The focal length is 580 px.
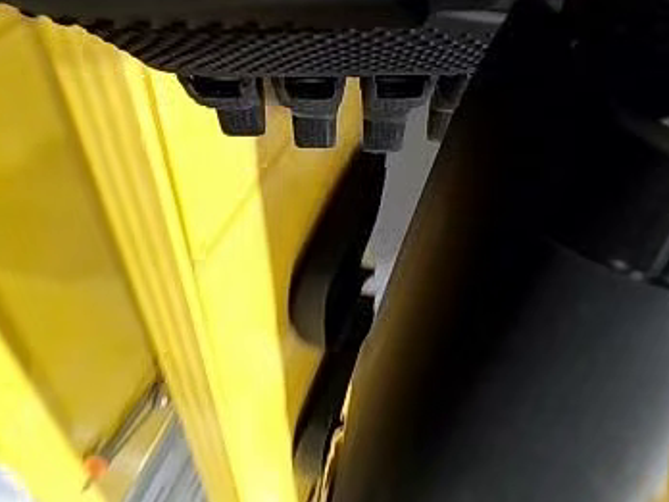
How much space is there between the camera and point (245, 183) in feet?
1.498

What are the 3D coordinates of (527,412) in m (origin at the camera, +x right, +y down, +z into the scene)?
(0.022, 0.018, 0.069)

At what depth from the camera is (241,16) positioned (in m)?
0.071

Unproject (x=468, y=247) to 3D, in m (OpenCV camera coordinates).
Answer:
(0.015, 0.000, 0.063)

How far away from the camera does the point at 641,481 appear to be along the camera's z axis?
7.4 centimetres

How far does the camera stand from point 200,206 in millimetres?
408

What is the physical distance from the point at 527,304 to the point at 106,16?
0.062m

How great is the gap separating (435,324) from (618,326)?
0.020 metres

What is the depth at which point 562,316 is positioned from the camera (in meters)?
0.061

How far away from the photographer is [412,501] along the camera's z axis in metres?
0.082

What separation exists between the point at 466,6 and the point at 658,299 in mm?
36

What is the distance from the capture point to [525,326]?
2.48 inches

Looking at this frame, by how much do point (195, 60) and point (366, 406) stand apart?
60mm

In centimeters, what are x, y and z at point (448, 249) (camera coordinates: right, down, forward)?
(1.3, 0.0, 6.6)

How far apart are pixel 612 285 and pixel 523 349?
1.2 cm

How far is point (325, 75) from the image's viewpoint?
100 millimetres

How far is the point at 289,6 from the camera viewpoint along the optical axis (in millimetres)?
66
